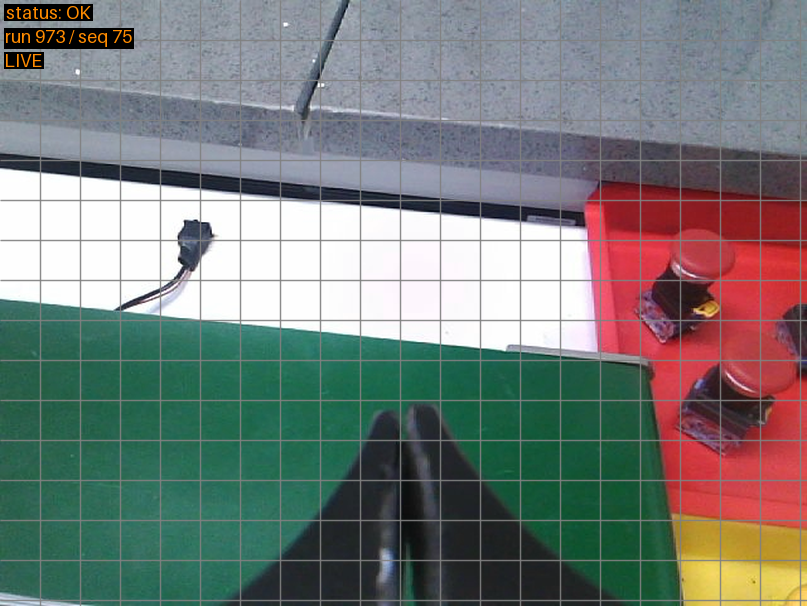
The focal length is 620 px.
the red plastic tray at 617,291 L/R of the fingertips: Right.
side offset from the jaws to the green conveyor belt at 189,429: Left by 4.3 inches.
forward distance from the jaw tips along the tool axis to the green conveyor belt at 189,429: 6.5 inches.
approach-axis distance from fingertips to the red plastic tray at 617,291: 12.9 inches.
